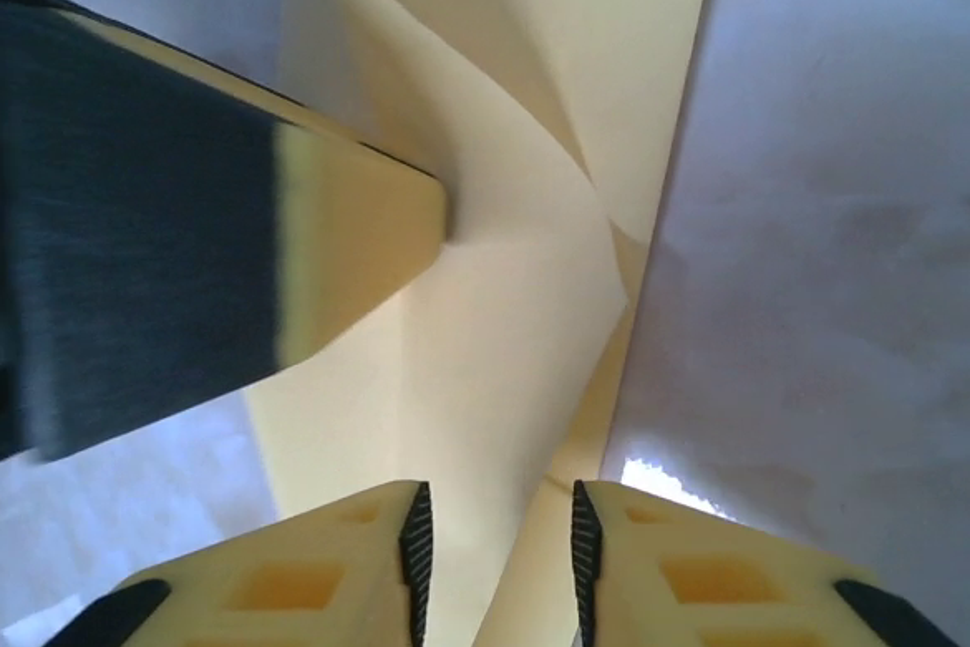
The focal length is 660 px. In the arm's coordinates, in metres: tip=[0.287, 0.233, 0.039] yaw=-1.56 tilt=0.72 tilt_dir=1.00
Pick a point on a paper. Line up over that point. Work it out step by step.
Paper: at (519, 10)
Where the gripper would land: (588, 458)
Gap right in the image ≈ -0.013 m
Gap up in the image ≈ 0.078 m
Image right, in the arm's axes = (cos(yaw), sin(yaw)) = (cos(-1.56), sin(-1.56)) = (0.011, -1.000)
Image up, in the arm's axes = (-sin(yaw), cos(yaw)) = (1.000, 0.011)
Move = gap right · image right + gap up · image up = -0.013 · (0.011, -1.000) + 0.078 · (1.000, 0.011) = (0.078, 0.014) m
Target = tip + move = (0.287, 0.233) + (0.078, 0.014) = (0.365, 0.247) m
Distance to move = √(0.078² + 0.014²) = 0.079 m
Lined up before moving (within 0.02 m)? 0.079 ≥ 0.02, so no
